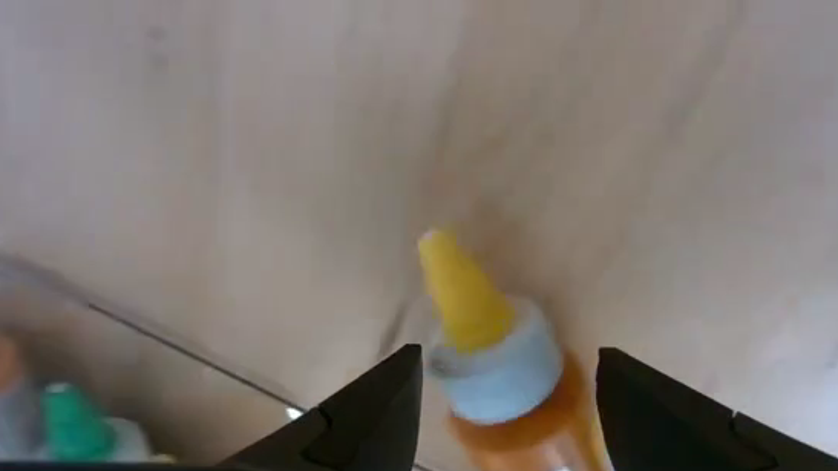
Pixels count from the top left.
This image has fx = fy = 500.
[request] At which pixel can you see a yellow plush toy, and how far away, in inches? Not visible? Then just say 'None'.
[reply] None
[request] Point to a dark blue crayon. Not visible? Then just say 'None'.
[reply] None
